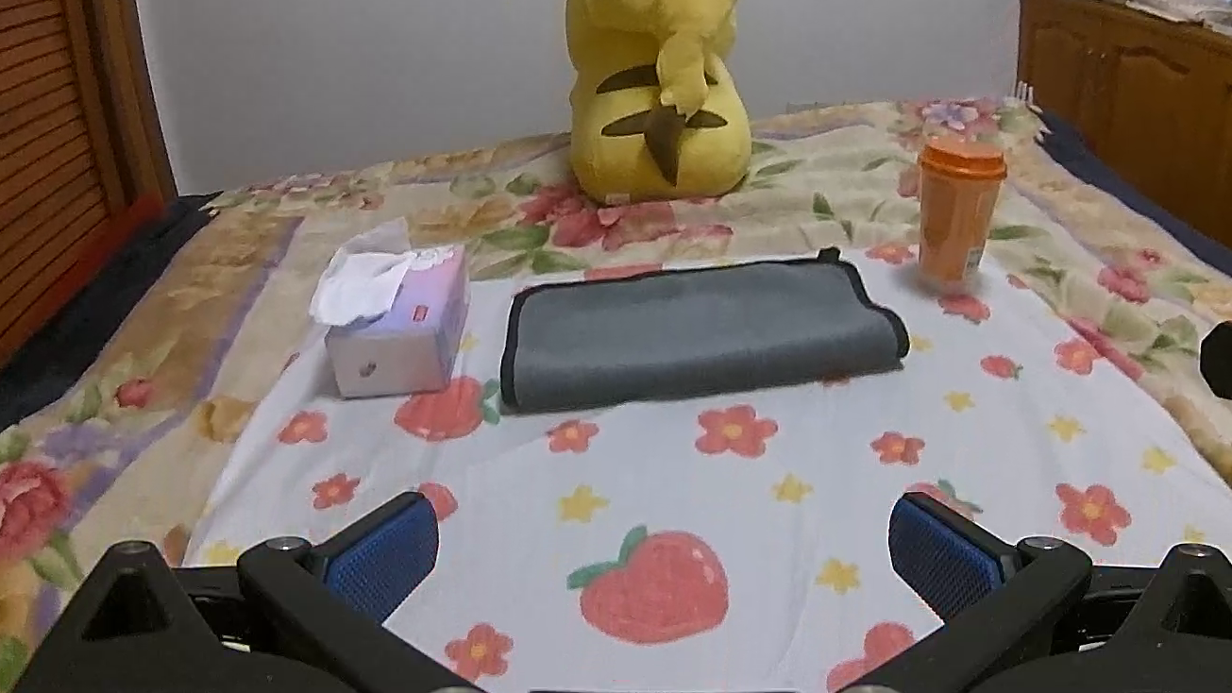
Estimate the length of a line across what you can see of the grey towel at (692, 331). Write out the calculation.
Real size ≈ 30.0 cm
Edges: (504, 355), (883, 308)
Size in the image = √((883 - 504)² + (355 - 308)²) = 382 px
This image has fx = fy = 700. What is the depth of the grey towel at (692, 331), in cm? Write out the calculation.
Distance = focal length × real size / size in the image = 700 × 30.0 / 382 = 55.0 cm
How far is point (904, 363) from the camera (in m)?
0.524
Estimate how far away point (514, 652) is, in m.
0.317
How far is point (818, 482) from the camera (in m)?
0.416
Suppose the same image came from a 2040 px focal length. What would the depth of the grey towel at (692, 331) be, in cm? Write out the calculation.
Distance = focal length × real size / size in the image = 2040 × 30.0 / 382 = 160.2 cm
